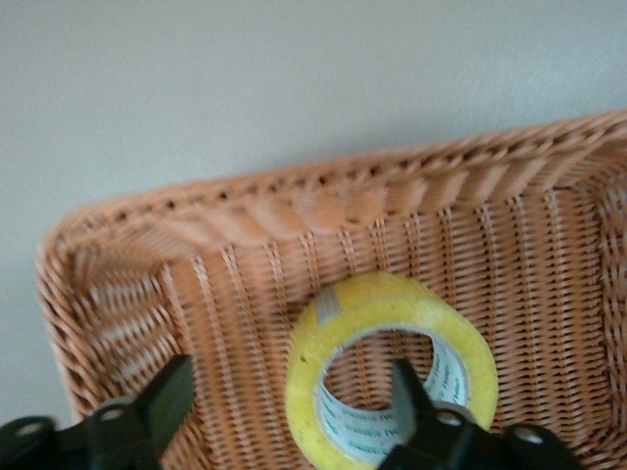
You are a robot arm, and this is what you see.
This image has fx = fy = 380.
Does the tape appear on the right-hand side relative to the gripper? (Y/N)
Y

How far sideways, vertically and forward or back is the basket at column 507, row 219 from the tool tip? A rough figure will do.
right: 13 centimeters, then up: 7 centimeters, then forward: 8 centimeters

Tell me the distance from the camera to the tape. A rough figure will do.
around 21 centimeters

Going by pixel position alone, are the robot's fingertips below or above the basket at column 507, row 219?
below

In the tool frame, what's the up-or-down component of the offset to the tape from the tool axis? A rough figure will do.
down: 5 centimeters

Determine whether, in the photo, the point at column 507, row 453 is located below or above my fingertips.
below

